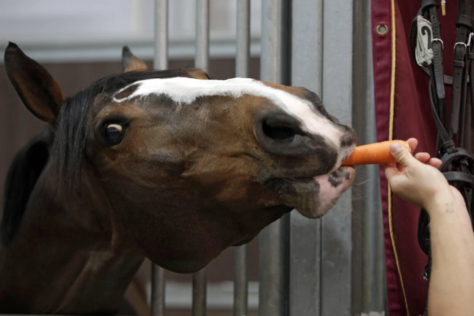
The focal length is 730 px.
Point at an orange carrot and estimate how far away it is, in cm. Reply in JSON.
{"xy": [373, 154], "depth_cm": 122.5}
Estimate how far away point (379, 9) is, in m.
1.48
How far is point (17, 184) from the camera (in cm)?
163.1
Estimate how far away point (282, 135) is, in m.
1.21
